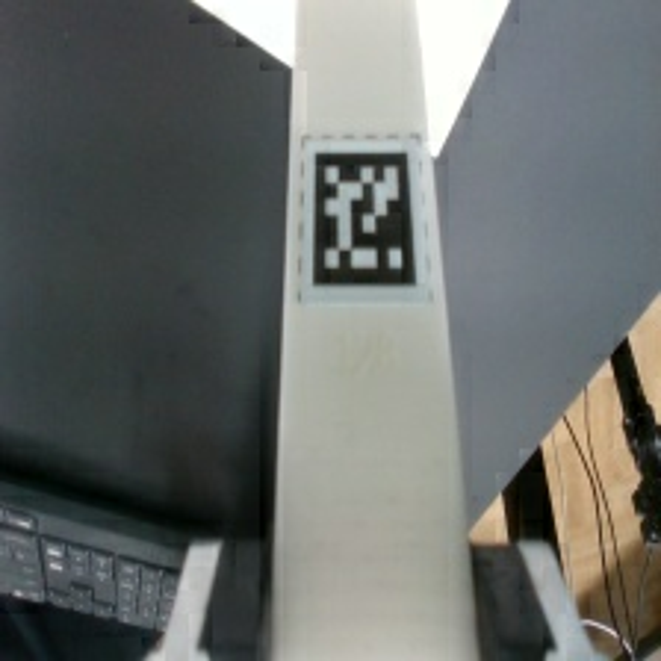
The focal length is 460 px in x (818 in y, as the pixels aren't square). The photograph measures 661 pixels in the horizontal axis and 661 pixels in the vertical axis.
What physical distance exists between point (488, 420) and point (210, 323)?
200 millimetres

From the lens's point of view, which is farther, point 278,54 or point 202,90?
point 202,90

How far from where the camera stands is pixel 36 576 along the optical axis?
414mm

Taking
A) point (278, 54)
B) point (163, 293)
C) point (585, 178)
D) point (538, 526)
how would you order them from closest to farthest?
point (278, 54)
point (585, 178)
point (163, 293)
point (538, 526)

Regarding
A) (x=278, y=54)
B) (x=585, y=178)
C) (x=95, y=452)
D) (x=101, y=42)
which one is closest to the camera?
(x=278, y=54)

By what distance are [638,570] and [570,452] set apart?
694mm

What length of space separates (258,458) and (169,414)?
69 mm

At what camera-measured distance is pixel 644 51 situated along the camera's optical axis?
8.32 inches

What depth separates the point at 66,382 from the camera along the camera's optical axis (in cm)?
32.0

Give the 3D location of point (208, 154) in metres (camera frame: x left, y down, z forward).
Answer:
(0.064, -0.048, 0.235)

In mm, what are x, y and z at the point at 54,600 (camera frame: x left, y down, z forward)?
(264, 146, 440)

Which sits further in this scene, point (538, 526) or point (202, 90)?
point (538, 526)

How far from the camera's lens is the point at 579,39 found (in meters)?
0.21

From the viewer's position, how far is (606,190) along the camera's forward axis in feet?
0.81

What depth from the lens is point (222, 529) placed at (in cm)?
41.6

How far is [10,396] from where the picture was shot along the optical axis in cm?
32.8

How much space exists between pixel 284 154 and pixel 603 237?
0.585 ft

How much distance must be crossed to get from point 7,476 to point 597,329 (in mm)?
433

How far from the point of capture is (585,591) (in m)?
1.91

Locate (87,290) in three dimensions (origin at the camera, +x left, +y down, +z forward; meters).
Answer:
(0.148, -0.012, 0.280)

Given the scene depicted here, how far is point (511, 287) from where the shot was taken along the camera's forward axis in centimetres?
27.9

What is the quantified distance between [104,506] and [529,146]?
35.1 cm

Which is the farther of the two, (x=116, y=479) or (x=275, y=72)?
(x=116, y=479)
